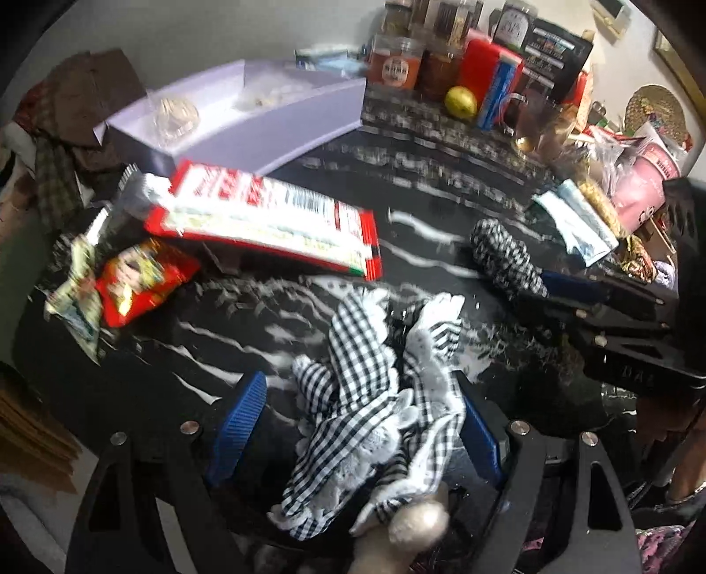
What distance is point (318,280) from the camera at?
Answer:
0.160 m, roughly.
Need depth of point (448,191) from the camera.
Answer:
0.224 m from the camera.
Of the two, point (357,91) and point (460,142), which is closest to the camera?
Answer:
Point (357,91) is nearer.
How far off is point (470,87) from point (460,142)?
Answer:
Close to 0.157 m.
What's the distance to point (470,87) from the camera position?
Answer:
Maybe 0.314 m.
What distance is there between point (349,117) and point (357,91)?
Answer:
Best guess: 0.033 m.
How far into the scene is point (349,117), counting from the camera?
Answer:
Roughly 0.247 m.
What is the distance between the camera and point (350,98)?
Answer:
Estimated at 0.224 m.
